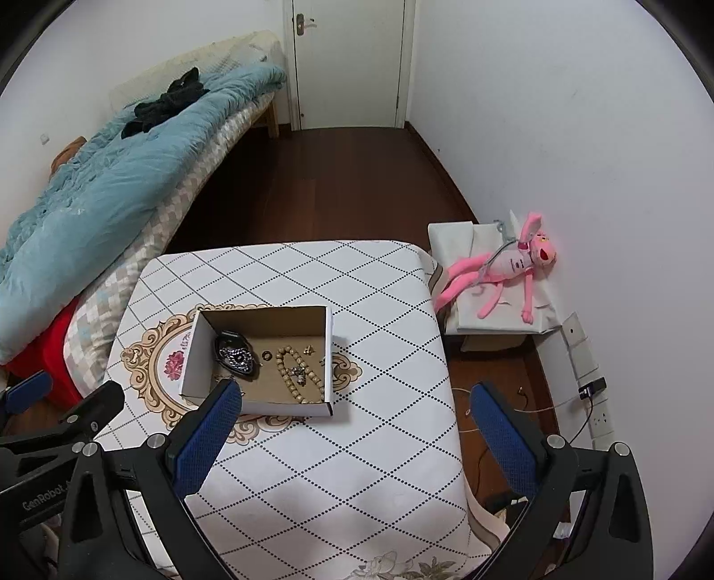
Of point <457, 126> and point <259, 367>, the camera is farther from point <457, 126>.
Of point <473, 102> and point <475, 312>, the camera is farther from point <473, 102>.
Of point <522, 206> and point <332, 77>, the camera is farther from point <332, 77>.
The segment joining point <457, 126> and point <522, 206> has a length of 0.69 meters.
